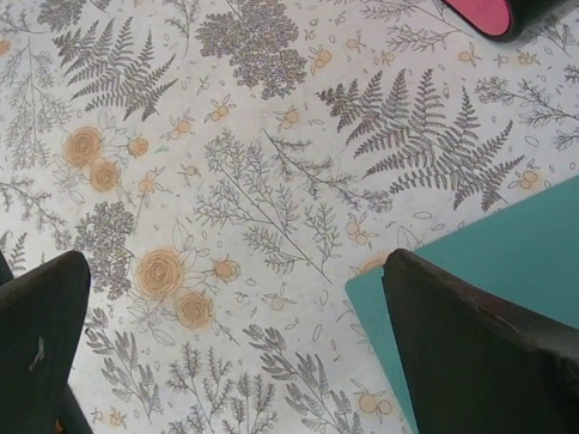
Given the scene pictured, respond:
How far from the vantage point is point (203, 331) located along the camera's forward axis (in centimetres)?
38.2

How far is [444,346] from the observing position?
4.32 inches

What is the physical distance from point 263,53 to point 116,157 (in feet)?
0.52

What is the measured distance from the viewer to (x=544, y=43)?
39.7cm

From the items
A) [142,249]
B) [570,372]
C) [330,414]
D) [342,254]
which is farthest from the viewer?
[142,249]

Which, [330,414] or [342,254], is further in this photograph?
[342,254]

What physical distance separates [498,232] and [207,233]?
20.8cm

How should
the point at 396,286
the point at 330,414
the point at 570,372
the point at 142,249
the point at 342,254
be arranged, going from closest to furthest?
the point at 570,372 → the point at 396,286 → the point at 330,414 → the point at 342,254 → the point at 142,249

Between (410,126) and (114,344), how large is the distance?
0.924 feet

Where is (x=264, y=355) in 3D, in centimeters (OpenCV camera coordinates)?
(-1.8, 9.8, 36.9)

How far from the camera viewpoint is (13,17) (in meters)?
0.52

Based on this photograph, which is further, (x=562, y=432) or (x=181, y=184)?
(x=181, y=184)

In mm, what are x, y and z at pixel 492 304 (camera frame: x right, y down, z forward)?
(38, 17, 104)

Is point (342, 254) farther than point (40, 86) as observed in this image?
No

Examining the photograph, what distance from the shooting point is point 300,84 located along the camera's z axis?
42.8 centimetres

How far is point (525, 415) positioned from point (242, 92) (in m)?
0.39

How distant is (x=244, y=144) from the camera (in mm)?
421

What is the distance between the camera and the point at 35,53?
499 mm

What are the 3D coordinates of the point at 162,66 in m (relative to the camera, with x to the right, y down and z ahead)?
(-0.118, -0.139, 0.461)

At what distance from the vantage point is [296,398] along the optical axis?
357 mm

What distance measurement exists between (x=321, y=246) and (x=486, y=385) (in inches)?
11.50

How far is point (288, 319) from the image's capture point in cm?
37.3

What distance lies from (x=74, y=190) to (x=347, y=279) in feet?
0.82
